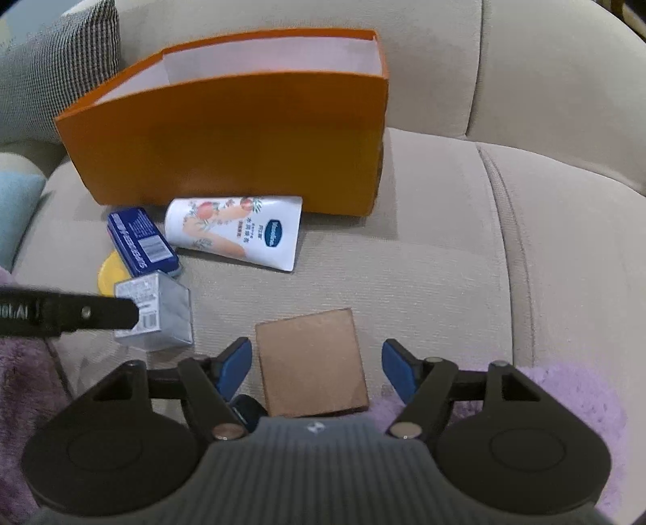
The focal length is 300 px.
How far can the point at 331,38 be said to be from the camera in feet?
0.857

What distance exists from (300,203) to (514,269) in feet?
0.577

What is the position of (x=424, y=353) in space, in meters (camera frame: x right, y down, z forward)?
(0.067, 0.050, 0.184)

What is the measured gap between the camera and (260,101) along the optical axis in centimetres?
15.5

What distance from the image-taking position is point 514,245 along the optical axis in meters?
0.215

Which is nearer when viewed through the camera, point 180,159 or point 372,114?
point 372,114

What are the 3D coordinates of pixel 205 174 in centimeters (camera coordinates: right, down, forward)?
(-8.5, -7.6, 20.4)

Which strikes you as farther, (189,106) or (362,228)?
(362,228)

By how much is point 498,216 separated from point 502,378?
20.6 cm

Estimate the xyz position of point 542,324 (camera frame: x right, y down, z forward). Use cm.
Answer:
(16.7, 3.6, 18.1)

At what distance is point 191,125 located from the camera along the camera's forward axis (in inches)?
6.73

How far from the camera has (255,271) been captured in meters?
0.223

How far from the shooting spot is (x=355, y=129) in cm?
16.2

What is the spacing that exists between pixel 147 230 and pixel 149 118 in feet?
0.307

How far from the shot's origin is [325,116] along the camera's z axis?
15.8cm

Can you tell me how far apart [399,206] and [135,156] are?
0.222 m

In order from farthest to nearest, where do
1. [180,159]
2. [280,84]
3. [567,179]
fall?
[567,179], [180,159], [280,84]

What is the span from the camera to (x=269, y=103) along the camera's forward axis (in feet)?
0.510

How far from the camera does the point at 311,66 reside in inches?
11.73

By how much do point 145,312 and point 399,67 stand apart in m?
0.362

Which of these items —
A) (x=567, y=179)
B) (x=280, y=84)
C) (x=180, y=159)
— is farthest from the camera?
(x=567, y=179)

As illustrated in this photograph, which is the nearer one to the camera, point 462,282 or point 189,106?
point 189,106

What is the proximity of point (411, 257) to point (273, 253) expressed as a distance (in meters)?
0.102
